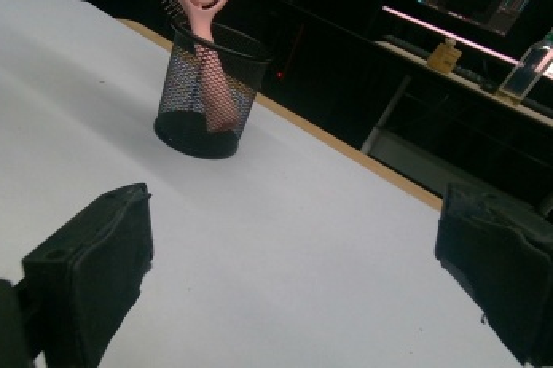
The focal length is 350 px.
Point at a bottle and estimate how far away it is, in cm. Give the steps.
Pixel: (537, 59)
Edges: (524, 54), (544, 69)
Span in pixels = sqrt((544 - 524)^2 + (69 - 54)^2) = 25 px
Physical span: about 7.7 cm
Depth = focal length * physical span / span in pixels = 350 * 7.7 / 25 = 107.8 cm
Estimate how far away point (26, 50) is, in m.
0.361
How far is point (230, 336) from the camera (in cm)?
17.8
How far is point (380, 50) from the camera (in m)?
1.068
